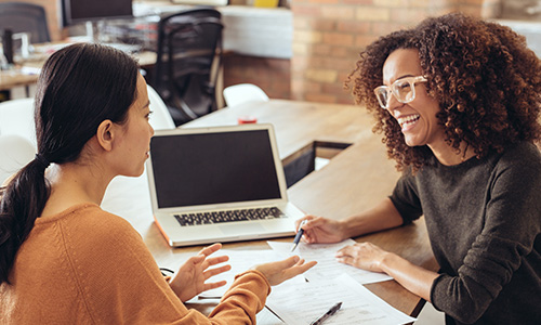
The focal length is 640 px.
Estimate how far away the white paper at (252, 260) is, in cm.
150.4
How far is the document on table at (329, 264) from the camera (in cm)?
152.0
